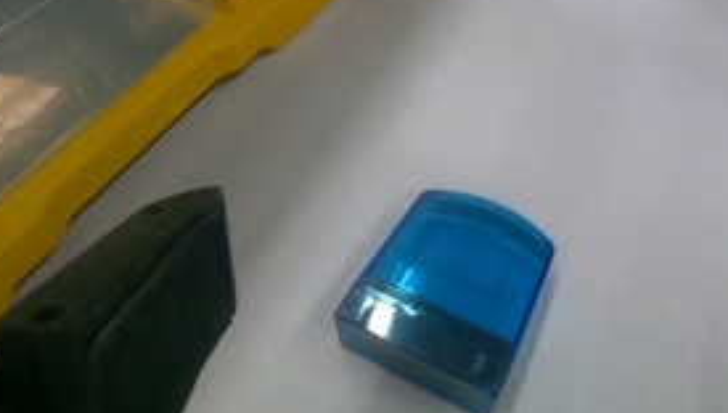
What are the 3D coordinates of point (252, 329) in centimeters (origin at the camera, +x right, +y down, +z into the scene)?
(-3.4, 3.8, 18.9)

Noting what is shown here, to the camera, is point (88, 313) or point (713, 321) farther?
point (713, 321)

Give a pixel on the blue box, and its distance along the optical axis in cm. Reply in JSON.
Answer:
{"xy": [446, 300], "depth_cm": 16.7}

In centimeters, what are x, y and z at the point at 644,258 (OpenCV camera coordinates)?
(10.0, 1.9, 19.5)

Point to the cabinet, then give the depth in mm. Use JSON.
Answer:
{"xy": [125, 14], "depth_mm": 205}

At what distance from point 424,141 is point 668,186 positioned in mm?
98

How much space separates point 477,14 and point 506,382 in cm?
17.9

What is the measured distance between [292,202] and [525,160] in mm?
91

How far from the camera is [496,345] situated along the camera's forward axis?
15.9cm

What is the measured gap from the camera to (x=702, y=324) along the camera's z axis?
0.592 feet

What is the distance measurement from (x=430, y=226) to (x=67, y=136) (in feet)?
0.41

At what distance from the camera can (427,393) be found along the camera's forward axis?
0.17 m

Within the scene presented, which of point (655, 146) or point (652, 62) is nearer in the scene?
point (655, 146)

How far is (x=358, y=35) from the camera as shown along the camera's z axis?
0.27m

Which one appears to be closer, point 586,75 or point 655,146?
point 655,146

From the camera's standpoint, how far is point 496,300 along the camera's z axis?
0.548ft

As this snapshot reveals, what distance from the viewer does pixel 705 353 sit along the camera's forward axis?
0.574ft

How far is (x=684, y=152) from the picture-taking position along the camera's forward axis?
8.72 inches

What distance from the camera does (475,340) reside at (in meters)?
0.16
